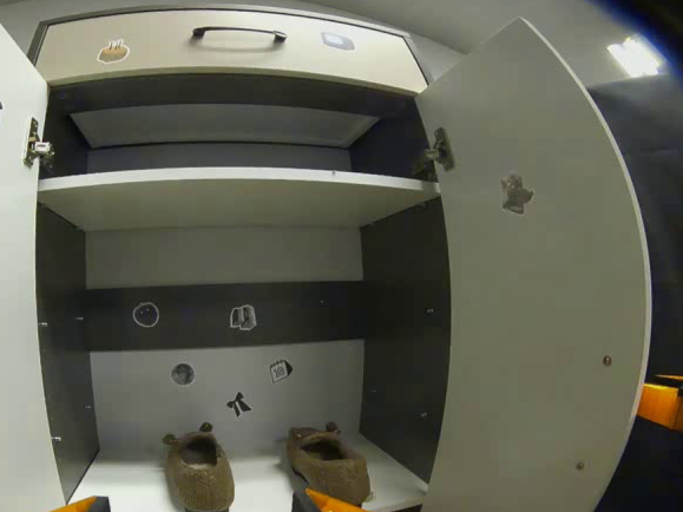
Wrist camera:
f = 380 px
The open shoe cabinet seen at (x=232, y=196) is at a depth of 46.4 centimeters.
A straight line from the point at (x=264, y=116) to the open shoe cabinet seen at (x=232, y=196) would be 20.1 centimeters long.
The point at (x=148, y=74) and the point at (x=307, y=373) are 61.0 centimeters apart.
